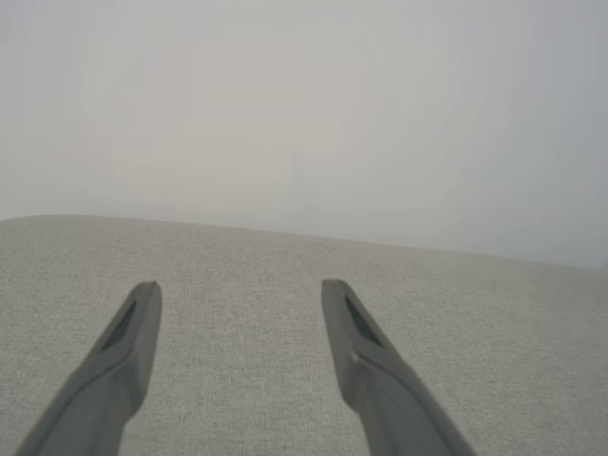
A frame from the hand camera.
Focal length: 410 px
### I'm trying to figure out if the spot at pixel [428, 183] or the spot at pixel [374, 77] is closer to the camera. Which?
spot at pixel [374, 77]

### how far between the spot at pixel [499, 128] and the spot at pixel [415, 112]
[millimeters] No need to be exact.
141

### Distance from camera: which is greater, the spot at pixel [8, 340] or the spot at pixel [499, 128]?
spot at pixel [499, 128]

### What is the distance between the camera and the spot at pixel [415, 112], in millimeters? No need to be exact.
624

